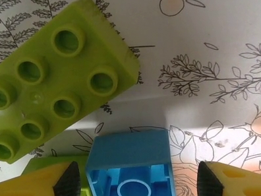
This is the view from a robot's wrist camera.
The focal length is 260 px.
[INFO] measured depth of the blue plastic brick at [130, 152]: 0.098 m.
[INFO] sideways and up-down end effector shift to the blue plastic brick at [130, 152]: 0.003 m left; 0.004 m up.
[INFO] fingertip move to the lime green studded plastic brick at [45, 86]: 0.031 m left; 0.033 m up; 0.005 m forward.
